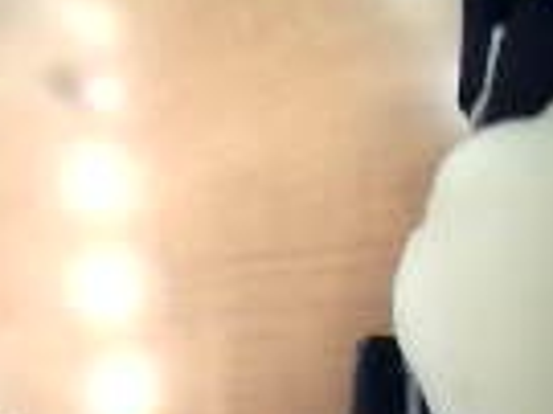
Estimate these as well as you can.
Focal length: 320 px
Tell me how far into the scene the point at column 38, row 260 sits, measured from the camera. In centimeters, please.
11.5 centimeters
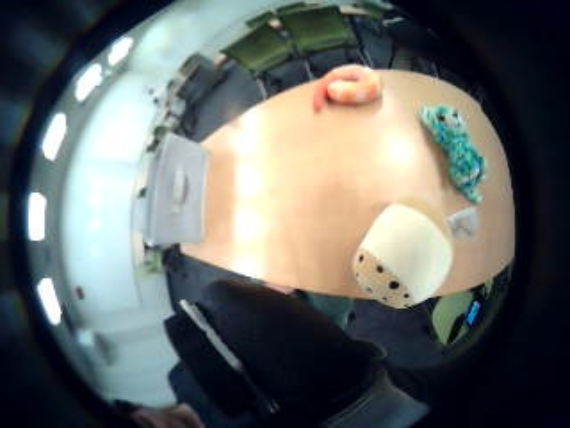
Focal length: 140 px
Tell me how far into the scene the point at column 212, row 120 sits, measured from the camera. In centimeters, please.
207.4 centimeters
